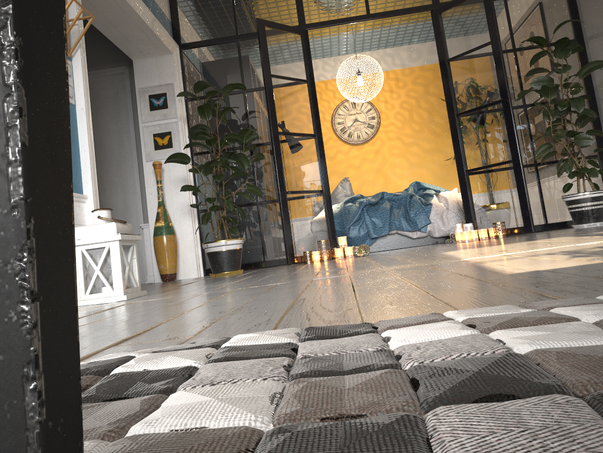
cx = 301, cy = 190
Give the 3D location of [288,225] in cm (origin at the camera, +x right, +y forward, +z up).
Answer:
(-12, 468, -31)

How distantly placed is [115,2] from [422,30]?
4681 mm

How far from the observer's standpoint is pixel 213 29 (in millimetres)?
5376

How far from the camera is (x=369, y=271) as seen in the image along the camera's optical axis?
228cm

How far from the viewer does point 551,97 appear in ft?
14.3

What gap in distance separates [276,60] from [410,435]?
4861mm

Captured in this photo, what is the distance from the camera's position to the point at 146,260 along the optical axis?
17.5 ft

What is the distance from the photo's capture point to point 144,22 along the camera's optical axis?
4.48 metres

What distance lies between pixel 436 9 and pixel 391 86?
2703mm

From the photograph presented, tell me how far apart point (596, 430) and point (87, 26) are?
327cm

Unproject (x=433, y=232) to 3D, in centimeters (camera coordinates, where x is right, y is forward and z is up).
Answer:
(136, 537, -43)

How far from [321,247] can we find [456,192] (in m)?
1.69

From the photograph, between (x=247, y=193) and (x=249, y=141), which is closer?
(x=247, y=193)

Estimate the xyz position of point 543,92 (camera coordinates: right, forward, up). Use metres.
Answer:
(2.02, 4.36, 0.82)

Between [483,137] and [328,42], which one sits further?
[328,42]

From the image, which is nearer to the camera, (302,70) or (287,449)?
(287,449)

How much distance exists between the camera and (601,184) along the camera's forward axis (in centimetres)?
493

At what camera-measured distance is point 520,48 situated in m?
5.12

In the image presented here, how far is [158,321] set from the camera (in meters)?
1.30

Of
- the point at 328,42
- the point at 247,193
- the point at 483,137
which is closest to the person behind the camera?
the point at 247,193

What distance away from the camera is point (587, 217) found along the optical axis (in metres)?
4.43

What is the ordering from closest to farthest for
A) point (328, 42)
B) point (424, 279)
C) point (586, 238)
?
point (424, 279) → point (586, 238) → point (328, 42)

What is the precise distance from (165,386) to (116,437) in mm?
122
